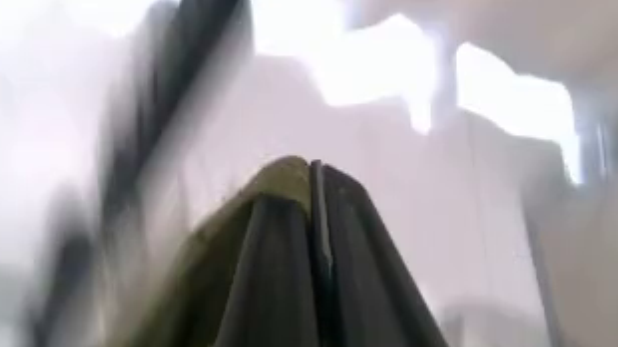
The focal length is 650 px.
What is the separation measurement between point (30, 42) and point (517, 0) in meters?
0.75

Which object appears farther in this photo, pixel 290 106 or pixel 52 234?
pixel 290 106

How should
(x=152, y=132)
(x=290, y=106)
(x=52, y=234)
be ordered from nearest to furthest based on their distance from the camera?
(x=152, y=132), (x=52, y=234), (x=290, y=106)

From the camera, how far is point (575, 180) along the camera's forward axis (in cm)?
117.6

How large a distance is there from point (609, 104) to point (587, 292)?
0.38 m

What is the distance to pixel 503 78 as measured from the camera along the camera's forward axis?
1.24 metres

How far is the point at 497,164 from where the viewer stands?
1.24 m

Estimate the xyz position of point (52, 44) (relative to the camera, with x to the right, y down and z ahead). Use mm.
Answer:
(-367, -183, 895)

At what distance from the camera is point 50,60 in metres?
0.88

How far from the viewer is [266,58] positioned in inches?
42.23

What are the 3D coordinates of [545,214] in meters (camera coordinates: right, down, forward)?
(0.412, 0.073, 1.181)

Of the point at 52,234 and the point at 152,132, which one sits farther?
the point at 52,234

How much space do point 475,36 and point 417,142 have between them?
0.20 metres

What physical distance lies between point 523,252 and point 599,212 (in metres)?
0.14

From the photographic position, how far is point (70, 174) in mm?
822

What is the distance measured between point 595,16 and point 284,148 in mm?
555

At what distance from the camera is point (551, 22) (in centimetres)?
111.6

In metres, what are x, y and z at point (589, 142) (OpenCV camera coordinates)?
(0.522, -0.057, 1.271)

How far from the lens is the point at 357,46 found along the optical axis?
113.7 cm

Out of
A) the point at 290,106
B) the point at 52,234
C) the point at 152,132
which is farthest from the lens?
the point at 290,106

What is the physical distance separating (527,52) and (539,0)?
12.4 centimetres

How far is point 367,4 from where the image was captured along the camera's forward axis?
1079 mm
